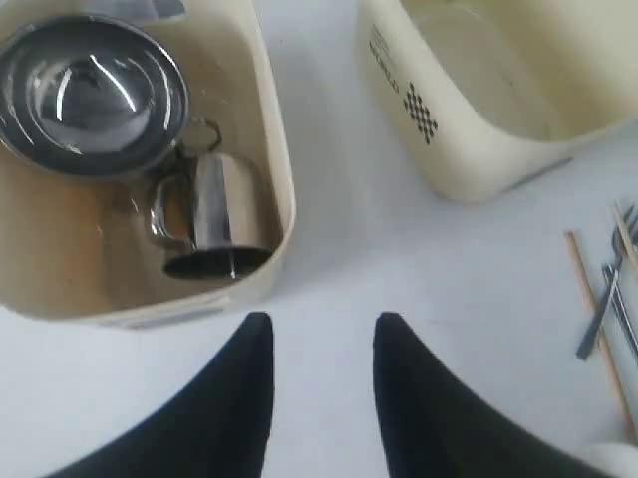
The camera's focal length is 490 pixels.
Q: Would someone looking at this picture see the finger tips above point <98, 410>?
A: yes
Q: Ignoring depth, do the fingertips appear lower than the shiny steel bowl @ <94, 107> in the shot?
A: yes
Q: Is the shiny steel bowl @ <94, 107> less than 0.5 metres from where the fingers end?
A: yes
